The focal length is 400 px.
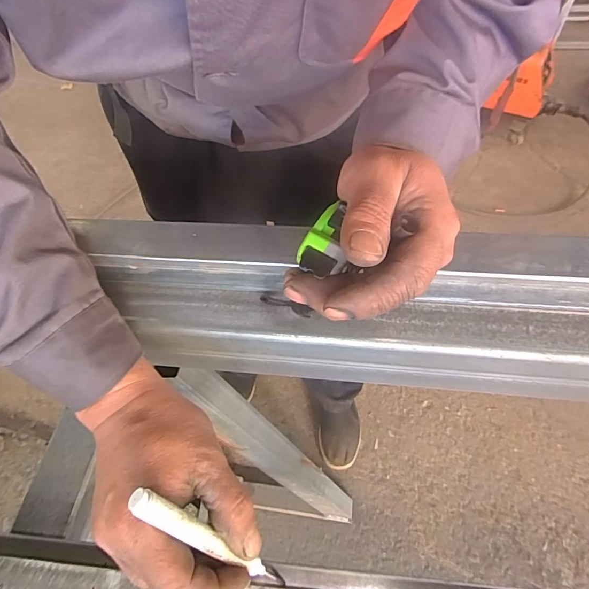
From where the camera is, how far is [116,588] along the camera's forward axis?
26.8 centimetres

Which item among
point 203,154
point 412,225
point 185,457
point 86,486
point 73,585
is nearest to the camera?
point 412,225

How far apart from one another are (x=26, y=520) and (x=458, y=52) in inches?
18.12

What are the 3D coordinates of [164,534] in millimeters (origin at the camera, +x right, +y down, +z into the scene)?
(-69, 127, 216)

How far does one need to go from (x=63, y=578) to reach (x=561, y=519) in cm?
107.4

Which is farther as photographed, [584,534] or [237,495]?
[584,534]

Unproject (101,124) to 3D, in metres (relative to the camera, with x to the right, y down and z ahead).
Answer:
(-0.925, -0.815, 1.828)

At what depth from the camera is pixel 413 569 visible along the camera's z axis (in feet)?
3.006

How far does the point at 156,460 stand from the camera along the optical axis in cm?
22.9

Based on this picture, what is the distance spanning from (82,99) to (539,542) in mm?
2384

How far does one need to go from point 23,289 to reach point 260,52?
0.212 meters

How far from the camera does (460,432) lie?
1061 mm

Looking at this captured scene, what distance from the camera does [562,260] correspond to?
0.277 metres

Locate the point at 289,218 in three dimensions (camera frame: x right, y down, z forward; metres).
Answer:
(-0.007, -0.107, 0.552)

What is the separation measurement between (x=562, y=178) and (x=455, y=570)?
149.3cm

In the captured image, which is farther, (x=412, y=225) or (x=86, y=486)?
(x=86, y=486)

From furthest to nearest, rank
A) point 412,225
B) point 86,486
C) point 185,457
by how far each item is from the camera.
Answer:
point 86,486, point 185,457, point 412,225

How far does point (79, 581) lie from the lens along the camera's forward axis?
10.64 inches

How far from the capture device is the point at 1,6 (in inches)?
7.99

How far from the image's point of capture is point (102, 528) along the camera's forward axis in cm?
22.1

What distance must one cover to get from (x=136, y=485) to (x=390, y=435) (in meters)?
0.951

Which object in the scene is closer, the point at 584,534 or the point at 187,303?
the point at 187,303

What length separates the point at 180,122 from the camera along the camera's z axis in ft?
1.420
